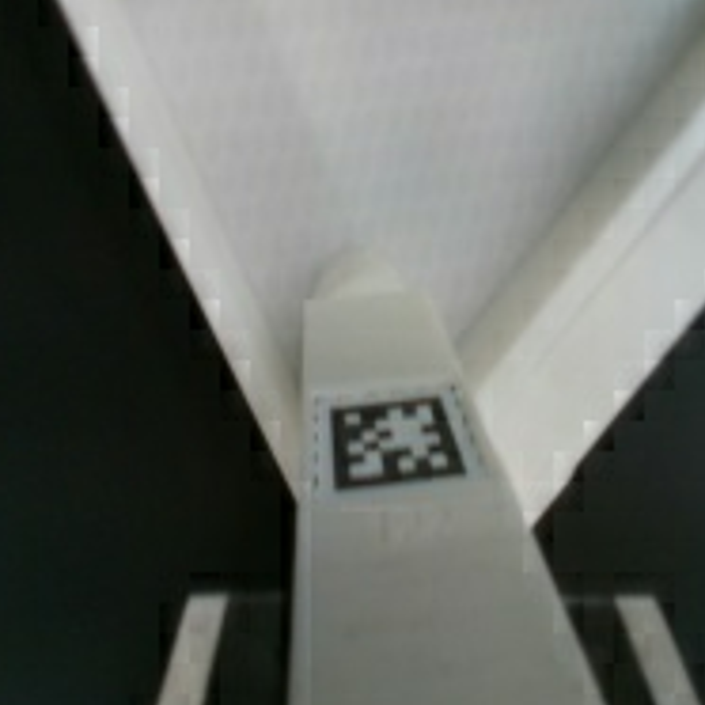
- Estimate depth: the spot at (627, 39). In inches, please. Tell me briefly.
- It's roughly 6.8 in from the lens.
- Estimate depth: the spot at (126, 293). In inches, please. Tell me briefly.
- It's roughly 6.8 in from the lens.
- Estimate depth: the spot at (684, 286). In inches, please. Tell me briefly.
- It's roughly 6.2 in from the lens.
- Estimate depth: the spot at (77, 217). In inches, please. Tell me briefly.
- It's roughly 6.6 in from the lens.
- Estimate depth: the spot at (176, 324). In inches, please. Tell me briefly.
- It's roughly 6.9 in from the lens.
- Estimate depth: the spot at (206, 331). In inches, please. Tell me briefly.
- It's roughly 6.9 in from the lens.
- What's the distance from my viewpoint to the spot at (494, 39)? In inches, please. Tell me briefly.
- Roughly 6.7 in.
